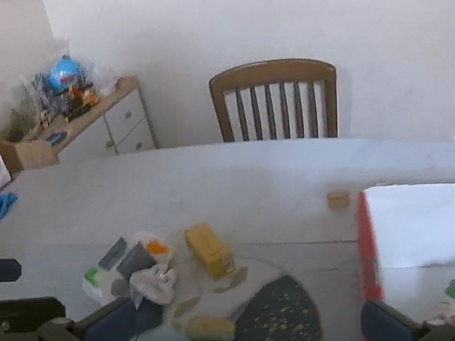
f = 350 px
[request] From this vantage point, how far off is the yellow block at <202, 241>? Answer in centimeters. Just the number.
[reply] 42.3
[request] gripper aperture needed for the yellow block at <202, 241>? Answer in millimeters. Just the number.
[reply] 35
